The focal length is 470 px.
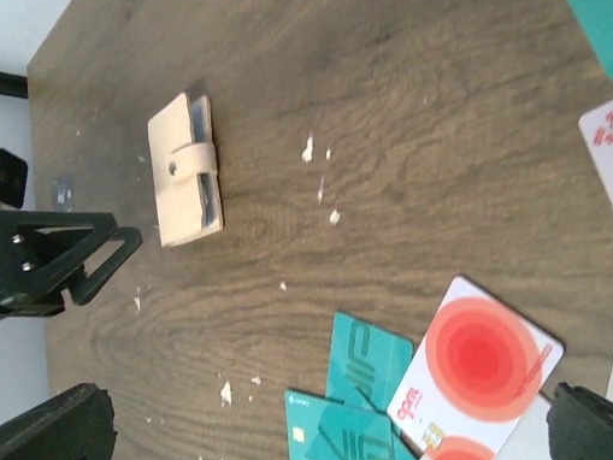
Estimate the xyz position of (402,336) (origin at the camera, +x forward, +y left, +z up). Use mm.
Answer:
(234, -49, -54)

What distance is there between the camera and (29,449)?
7.0cm

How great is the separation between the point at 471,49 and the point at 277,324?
197 mm

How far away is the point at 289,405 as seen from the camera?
297 millimetres

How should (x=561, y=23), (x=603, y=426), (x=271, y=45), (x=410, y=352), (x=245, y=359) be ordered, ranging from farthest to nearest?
(x=245, y=359) → (x=271, y=45) → (x=410, y=352) → (x=561, y=23) → (x=603, y=426)

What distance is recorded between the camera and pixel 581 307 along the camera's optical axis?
172 millimetres

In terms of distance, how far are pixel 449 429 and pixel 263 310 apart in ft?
0.486

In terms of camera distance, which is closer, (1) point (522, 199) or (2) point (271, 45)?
(1) point (522, 199)

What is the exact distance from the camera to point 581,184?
0.173 meters

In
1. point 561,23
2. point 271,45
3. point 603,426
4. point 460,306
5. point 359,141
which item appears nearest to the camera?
point 603,426

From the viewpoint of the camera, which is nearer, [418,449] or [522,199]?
[522,199]

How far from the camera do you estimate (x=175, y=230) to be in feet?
1.220

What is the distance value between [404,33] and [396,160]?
62mm

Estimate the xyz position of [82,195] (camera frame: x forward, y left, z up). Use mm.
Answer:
(578, 271, 41)

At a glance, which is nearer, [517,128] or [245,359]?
[517,128]

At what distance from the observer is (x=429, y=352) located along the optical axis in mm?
221

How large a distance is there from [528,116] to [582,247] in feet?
0.186

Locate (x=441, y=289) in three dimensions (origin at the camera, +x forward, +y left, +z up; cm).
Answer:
(21.8, -6.3, -2.8)

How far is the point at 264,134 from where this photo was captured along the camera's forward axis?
12.39 inches

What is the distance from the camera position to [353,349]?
258 millimetres

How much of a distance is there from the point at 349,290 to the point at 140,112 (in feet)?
0.995

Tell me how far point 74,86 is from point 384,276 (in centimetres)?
52.0

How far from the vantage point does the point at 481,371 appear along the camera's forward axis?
20.1cm
